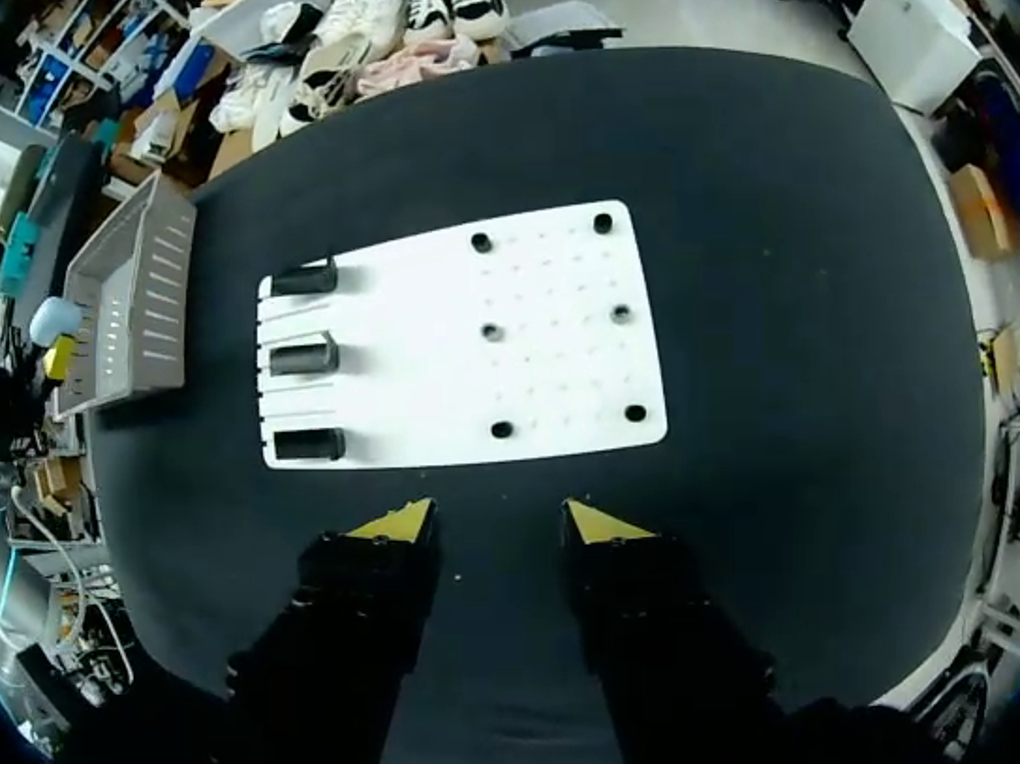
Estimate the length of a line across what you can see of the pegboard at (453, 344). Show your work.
Real span ≈ 15.9 cm
Endpoints: (438, 230), (469, 463)
Span in pixels = √((469 - 438)² + (463 - 230)²) = 235 px
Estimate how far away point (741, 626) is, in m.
0.200
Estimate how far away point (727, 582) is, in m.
0.208
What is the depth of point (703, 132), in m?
0.247
